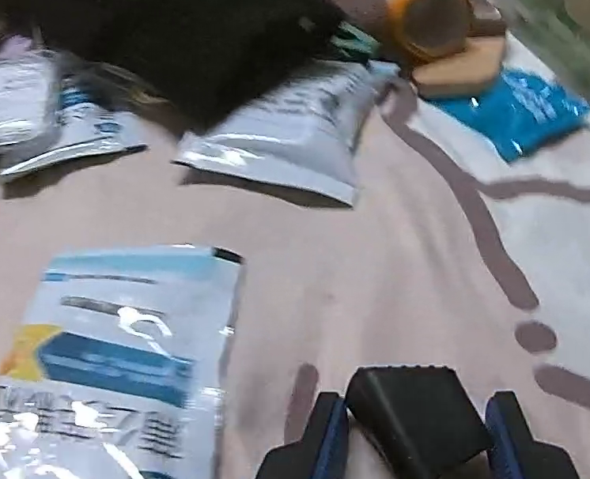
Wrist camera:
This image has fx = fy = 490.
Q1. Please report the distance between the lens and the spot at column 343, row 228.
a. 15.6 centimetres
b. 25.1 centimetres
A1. a.

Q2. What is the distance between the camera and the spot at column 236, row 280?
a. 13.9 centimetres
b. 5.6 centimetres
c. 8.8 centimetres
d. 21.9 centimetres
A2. a.

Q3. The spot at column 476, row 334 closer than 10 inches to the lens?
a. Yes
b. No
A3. a.

